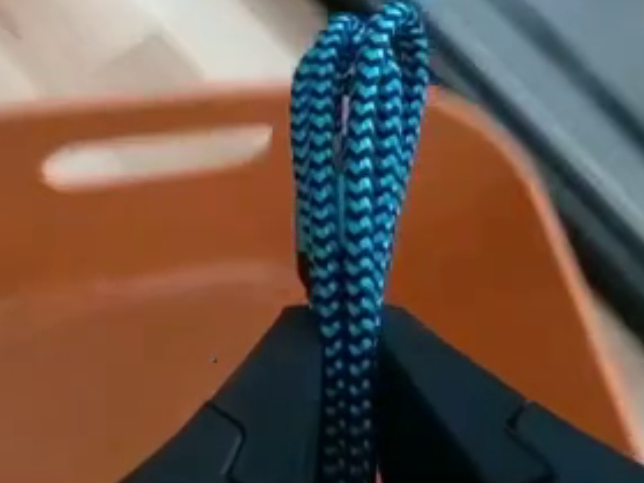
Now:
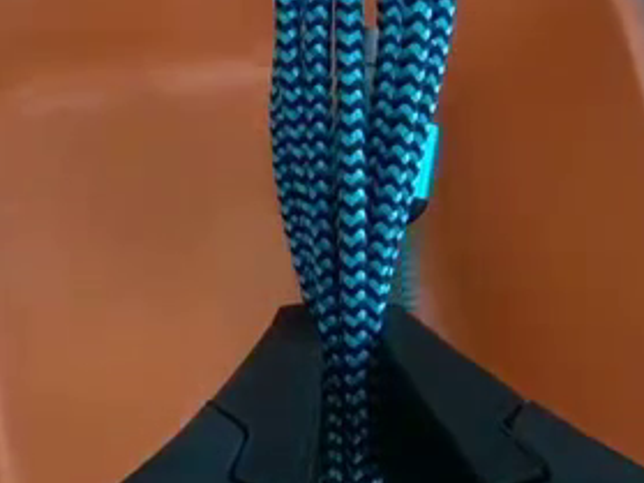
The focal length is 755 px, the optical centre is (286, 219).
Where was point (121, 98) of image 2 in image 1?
[74, 304]
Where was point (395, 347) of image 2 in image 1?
on the gripper
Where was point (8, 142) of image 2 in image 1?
out of view
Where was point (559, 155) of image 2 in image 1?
[496, 340]
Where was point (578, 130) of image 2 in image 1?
[509, 317]
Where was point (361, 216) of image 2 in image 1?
moved
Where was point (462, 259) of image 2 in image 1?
hidden
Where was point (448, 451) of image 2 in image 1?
on the gripper
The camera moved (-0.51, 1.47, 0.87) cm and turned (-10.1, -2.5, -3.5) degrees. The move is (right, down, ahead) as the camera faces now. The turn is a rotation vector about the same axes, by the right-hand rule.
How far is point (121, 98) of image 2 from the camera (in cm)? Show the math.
In image 1: (74, 304)
Lens distortion: small
With the camera's turn undone = (74, 304) rotated by (10.1, 2.5, 3.5) degrees = (109, 158)
Parallax in y = 158 - 98 = 60 px
Pixels from centre = 158 - 219 = -61 px
Depth = (focal length * move down - pixels from centre * move ahead) / parallax = (755 * 1.47 - (-61) * 0.87) / 60 = (1109.85 - (-53.07)) / 60 = 1162.92 / 60 = 19.4 cm
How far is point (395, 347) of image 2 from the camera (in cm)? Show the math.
In image 1: it moves with the camera, so can't triangulate
Depth ~ 9.4 cm
